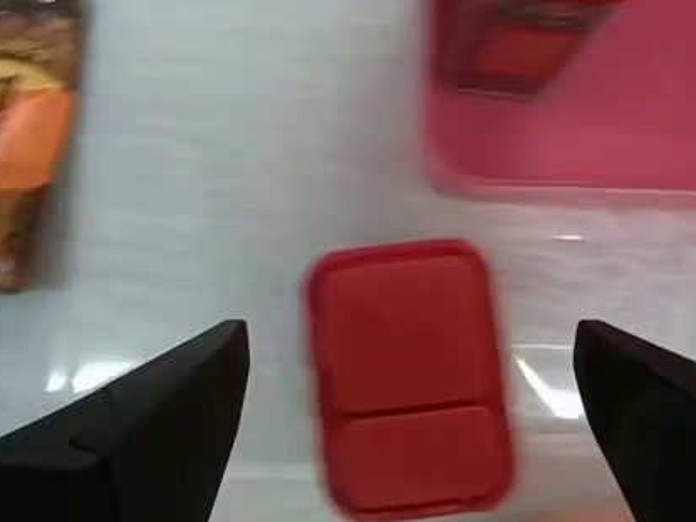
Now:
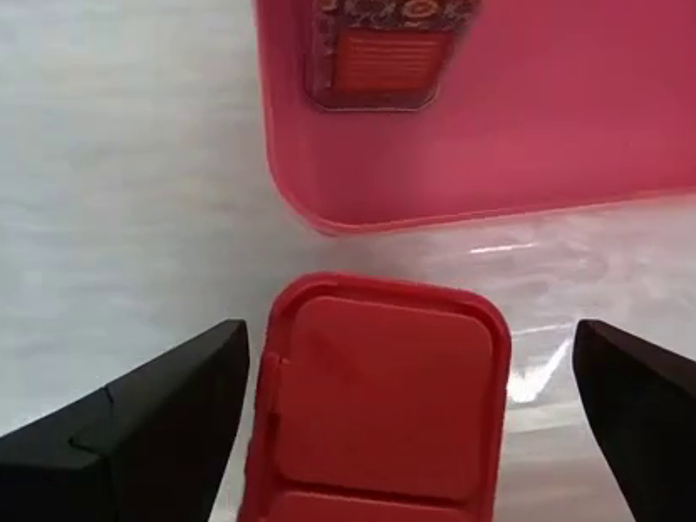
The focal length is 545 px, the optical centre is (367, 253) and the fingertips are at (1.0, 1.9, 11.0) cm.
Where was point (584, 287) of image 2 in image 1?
[657, 277]
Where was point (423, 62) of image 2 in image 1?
[549, 57]
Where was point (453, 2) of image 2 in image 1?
[588, 8]
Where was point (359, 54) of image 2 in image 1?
[500, 44]
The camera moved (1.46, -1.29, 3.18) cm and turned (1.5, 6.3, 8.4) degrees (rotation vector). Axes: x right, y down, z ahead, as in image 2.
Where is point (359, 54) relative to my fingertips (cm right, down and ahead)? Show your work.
Match in image 1: (500, 44)
Lens distortion: small
Corrected for the turn = (500, 44) rotated by (-1.5, -6.3, -8.4) degrees = (407, 51)
Disparity in x = 407 - 359 = 48 px
Pixels from centre = 407 - 367 = 40 px
Depth = (focal length * move right - pixels from centre * move ahead) / disparity = (545 * 1.46 - 40 * 3.18) / 48 = (795.7 - 127.2) / 48 = 668.5 / 48 = 13.9 cm
Right of the camera = (x - centre x) * depth / focal length = (359 - 367) * 13.9 / 545 = -0.2 cm
Down from the camera = (y - centre y) * depth / focal length = (54 - 253) * 13.9 / 545 = -5.1 cm
Offset = (right, down, depth) - fingertips = (-0.2, -5.1, 13.9) - (1.0, 1.9, 11.0) = (-1.2, -7.0, 2.9) cm
Between the fingers? no
